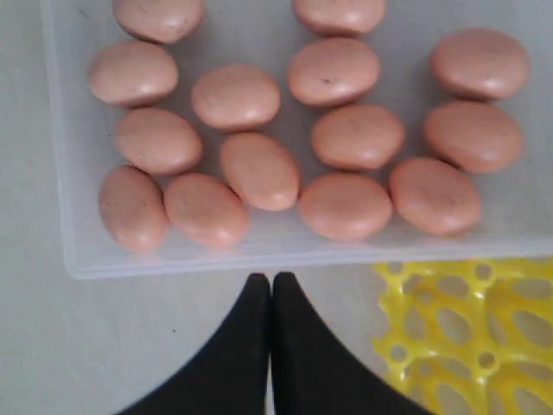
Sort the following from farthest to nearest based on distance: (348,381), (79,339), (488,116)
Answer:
(79,339) > (488,116) > (348,381)

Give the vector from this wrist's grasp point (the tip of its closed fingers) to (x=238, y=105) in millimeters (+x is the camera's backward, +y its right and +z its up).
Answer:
(-136, -22, 82)

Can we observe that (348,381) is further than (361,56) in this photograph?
No

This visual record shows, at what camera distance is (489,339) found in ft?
0.86

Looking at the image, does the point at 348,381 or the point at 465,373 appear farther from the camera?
the point at 465,373

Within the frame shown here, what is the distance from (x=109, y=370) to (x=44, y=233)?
11.0cm

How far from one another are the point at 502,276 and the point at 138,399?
25.8 centimetres

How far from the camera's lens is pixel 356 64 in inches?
10.12

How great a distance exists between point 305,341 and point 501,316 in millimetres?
234

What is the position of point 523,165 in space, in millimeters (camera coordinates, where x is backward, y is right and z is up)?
(-291, 168, 16)

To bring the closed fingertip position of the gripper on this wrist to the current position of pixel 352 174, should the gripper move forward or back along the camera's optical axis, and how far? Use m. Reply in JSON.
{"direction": "forward", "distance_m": 0.143}

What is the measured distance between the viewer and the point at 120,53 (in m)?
0.27

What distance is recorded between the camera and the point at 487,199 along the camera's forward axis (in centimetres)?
29.1

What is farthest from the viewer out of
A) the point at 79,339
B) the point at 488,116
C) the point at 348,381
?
the point at 79,339

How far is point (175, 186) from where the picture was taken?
0.27 m

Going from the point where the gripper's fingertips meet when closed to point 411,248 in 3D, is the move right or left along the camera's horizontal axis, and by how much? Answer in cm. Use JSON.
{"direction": "right", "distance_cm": 8.5}

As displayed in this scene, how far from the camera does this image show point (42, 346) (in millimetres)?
312

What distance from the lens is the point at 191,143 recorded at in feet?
0.88

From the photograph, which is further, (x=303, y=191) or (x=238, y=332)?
(x=303, y=191)

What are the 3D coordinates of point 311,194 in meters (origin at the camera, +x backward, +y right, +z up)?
(-0.260, 0.022, -0.003)

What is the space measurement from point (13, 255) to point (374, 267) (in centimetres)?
26.0

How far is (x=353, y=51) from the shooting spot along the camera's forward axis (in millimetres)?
258

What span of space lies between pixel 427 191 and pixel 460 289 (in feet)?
0.23

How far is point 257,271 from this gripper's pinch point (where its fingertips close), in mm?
183

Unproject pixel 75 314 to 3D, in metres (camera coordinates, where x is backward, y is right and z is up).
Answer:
(-0.310, -0.144, -0.090)

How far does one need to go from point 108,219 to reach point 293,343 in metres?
0.22

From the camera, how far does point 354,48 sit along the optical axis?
0.849 feet
